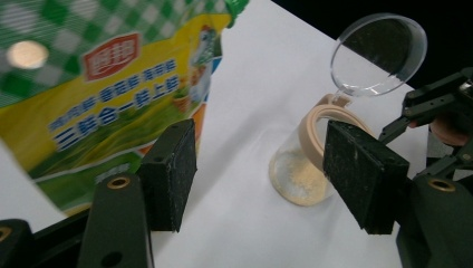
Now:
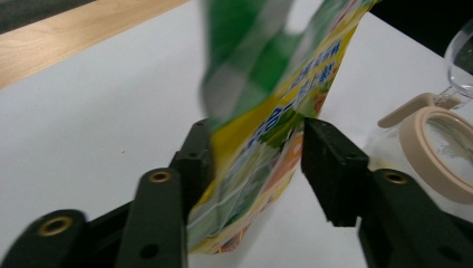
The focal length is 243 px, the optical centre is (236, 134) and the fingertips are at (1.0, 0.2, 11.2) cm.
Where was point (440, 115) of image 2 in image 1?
[332, 111]
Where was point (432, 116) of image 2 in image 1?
[324, 112]
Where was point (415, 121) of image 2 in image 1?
[308, 117]
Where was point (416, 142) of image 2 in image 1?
[306, 134]
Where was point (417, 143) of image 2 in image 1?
[306, 135]
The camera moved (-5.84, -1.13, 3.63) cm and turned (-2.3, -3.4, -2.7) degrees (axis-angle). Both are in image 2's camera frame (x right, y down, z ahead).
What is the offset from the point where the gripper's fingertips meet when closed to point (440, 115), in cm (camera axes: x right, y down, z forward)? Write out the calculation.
In image 1: (332, 111)
Lens distortion: small
With the camera's turn undone = (332, 111) rotated by (2.3, 3.4, 2.7) degrees = (351, 105)
Disparity in x = 351 - 440 = -89 px
Pixels from centre = 351 - 236 = 115 px
Depth = (focal length * move right - pixels from centre * move ahead) / disparity = (243 * (-5.84) - 115 * 3.63) / (-89) = (-1419.12 - 417.45) / (-89) = -1836.57 / (-89) = 20.6 cm
Right of the camera ≈ 17.5 cm
Down from the camera ≈ -1.6 cm
From the fingertips = (right, down, depth) - fingertips = (17.5, -1.6, 20.6) - (1.0, 0.2, 11.2) = (16.5, -1.8, 9.4) cm
Between the fingers? no
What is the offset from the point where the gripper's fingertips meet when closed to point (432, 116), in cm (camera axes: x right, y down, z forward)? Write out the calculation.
In image 1: (324, 112)
Lens distortion: small
With the camera's turn undone = (324, 112) rotated by (2.3, 3.4, 2.7) degrees = (342, 106)
Disparity in x = 342 - 432 = -90 px
Pixels from centre = 342 - 236 = 106 px
Depth = (focal length * move right - pixels from centre * move ahead) / disparity = (243 * (-5.84) - 106 * 3.63) / (-90) = (-1419.12 - 384.78) / (-90) = -1803.9 / (-90) = 20.0 cm
Right of the camera ≈ 16.3 cm
Down from the camera ≈ -1.5 cm
From the fingertips = (right, down, depth) - fingertips = (16.3, -1.5, 20.0) - (1.0, 0.2, 11.2) = (15.3, -1.7, 8.8) cm
Between the fingers? no
